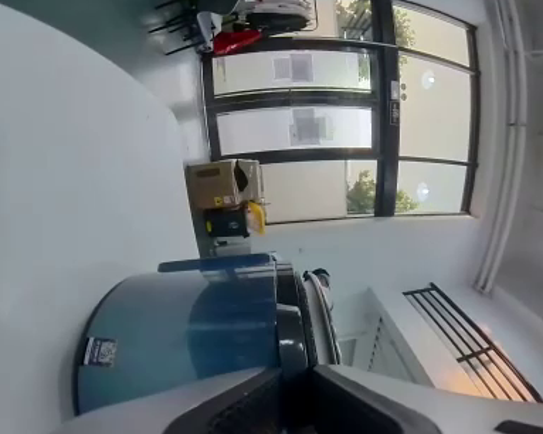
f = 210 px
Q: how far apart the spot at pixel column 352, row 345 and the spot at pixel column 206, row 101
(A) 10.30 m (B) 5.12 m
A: (B)
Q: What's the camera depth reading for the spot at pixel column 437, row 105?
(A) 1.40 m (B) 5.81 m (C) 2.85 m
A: (C)
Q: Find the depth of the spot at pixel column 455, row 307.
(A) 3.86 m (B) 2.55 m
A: (B)
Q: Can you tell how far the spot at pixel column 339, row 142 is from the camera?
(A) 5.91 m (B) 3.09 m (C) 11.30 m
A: (B)
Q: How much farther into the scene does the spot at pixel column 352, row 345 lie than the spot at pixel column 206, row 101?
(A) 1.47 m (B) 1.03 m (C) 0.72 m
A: (C)
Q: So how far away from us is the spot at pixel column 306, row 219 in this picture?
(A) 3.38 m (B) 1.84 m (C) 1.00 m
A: (A)
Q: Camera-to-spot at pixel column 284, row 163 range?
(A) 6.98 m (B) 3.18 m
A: (B)
